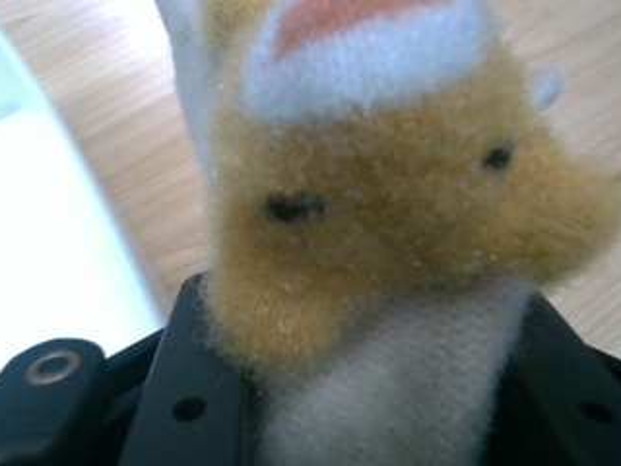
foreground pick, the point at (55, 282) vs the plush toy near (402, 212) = The plush toy near (402, 212)
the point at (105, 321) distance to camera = 0.230 meters
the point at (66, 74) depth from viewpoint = 0.294 meters
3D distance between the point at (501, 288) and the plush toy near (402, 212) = 0.020 meters
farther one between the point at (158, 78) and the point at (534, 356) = The point at (158, 78)
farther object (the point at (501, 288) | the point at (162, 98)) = The point at (162, 98)
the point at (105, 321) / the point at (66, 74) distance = 0.182 meters
